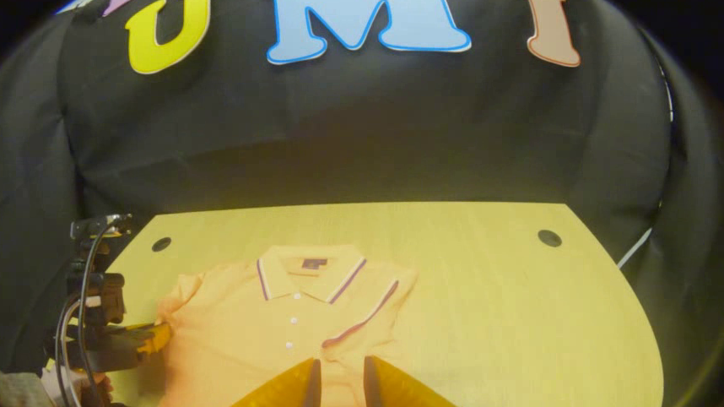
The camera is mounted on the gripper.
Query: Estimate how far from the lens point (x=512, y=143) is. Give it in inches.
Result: 20.4 inches
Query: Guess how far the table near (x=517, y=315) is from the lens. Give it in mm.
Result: 315 millimetres
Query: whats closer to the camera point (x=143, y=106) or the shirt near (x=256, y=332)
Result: the shirt near (x=256, y=332)
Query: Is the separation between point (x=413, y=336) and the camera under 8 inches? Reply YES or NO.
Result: NO
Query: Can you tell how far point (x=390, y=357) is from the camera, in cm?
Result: 26.0 centimetres
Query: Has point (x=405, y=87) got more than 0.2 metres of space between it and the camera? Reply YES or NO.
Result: YES
